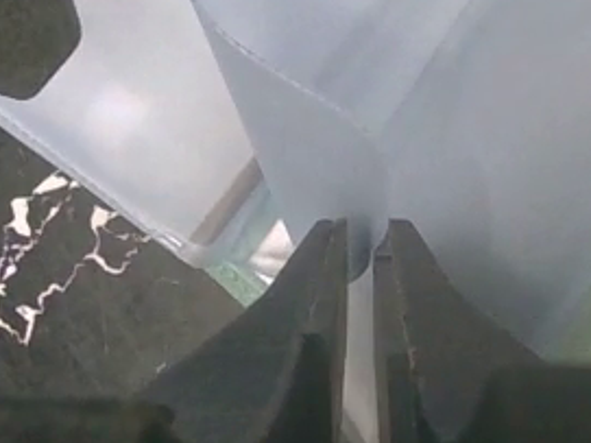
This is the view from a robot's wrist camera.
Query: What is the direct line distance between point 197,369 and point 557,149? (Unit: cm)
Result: 7.8 centimeters
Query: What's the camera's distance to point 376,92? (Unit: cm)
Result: 15.3 centimeters
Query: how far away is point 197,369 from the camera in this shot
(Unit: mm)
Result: 89 millimeters
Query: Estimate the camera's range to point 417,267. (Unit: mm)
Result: 119 millimeters
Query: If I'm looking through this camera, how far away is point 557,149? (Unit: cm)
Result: 14.4 centimeters
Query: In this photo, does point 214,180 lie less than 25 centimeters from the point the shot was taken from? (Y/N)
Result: Y
